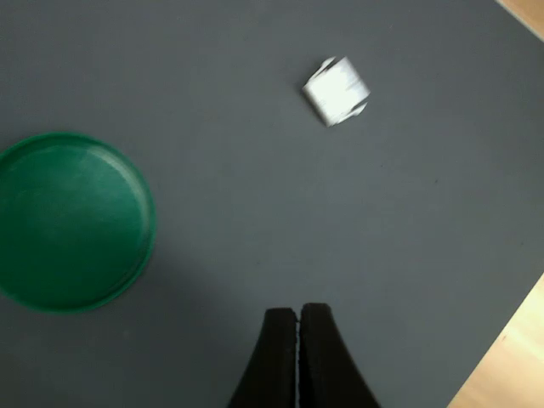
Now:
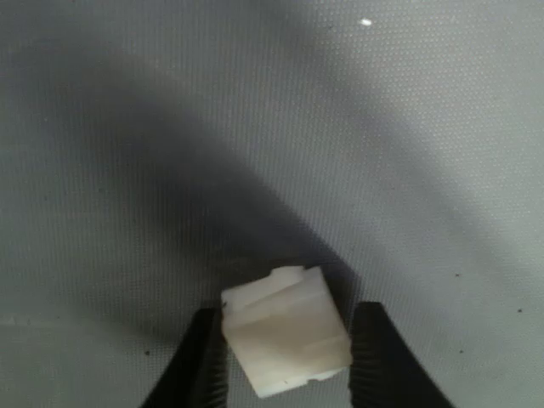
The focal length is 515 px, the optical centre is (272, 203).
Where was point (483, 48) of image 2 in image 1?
out of view
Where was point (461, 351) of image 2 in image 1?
[410, 104]
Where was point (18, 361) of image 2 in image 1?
[198, 134]
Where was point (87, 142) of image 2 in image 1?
[227, 13]
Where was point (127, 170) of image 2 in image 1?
[243, 25]
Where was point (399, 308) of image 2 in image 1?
[374, 82]
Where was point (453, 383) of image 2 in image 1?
[413, 125]
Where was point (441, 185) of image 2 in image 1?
[375, 16]
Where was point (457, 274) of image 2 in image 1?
[395, 60]
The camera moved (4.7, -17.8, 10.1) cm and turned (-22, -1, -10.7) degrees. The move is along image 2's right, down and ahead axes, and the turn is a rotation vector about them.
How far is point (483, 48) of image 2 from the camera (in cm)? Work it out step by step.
Same point in image 1: out of view, so can't triangulate
Depth: about 10.6 cm
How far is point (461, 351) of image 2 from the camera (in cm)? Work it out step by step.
Same point in image 1: (410, 104)
Lens distortion: small
Without the rotation = (410, 104) rotated by (22, 1, 10.7) degrees = (481, -94)
Disparity in y = -94 - 351 = -445 px
Pixels from centre = -94 - 203 = -297 px
Depth = (focal length * move down - pixels from centre * move ahead) / disparity = (515 * (-17.8) - (-297) * 10.1) / (-445) = (-9167 - (-2999.7)) / (-445) = -6167.3 / (-445) = 13.9 cm
